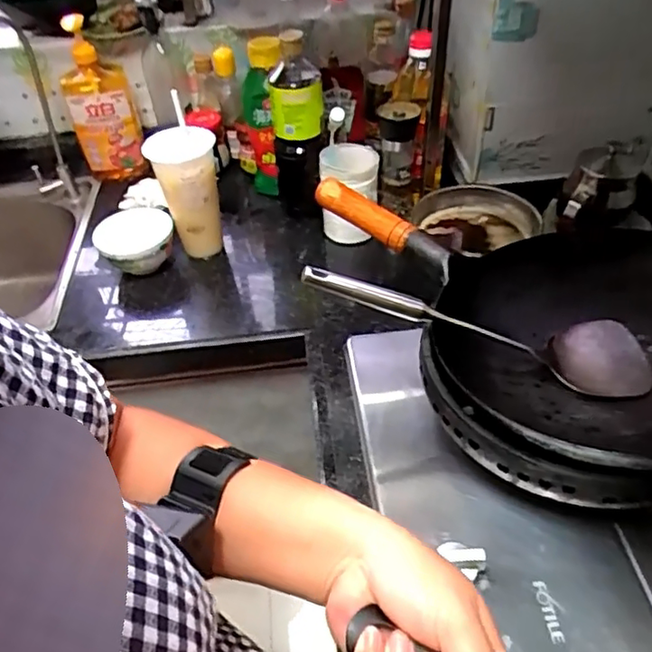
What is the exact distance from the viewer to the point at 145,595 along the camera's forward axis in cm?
22.8

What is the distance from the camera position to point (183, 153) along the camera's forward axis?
0.790 m

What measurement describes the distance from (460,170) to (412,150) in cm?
11.3

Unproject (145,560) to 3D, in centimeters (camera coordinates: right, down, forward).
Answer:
(-7.2, 9.4, 24.0)

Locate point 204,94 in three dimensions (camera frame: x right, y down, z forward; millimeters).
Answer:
(-215, -410, 1062)

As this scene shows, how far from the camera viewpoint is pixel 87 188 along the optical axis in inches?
42.51

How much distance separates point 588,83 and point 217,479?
827 millimetres

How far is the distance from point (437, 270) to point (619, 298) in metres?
0.200

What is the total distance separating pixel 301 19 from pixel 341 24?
0.244 ft

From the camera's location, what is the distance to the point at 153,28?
0.970 meters

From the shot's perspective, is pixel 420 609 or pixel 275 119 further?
pixel 275 119

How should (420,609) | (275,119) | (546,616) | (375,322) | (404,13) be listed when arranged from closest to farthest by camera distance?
(420,609), (546,616), (375,322), (275,119), (404,13)

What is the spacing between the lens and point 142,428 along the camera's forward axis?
1.299 ft

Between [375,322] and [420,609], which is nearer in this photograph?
[420,609]

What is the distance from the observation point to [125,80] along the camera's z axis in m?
1.021

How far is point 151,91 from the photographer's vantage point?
1.049m

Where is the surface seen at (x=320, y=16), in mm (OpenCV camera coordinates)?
(-10, -507, 983)

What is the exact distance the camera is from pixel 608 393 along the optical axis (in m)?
0.601

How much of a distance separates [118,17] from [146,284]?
1.522 ft

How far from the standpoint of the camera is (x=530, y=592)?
524 mm

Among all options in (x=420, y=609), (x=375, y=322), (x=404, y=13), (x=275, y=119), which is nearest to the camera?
(x=420, y=609)

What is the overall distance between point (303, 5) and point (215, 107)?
0.742 ft
